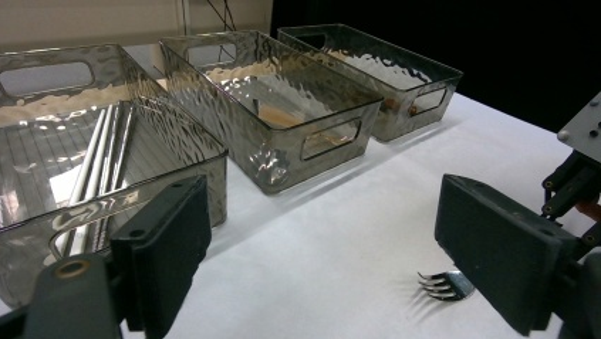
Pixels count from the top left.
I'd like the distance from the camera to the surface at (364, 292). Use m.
0.238 m
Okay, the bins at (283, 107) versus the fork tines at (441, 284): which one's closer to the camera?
the fork tines
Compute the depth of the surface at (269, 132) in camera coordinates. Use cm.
26.2 cm
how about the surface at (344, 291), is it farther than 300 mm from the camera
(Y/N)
N
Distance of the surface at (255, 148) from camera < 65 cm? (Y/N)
Y
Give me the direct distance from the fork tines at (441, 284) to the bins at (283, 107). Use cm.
30.7 cm
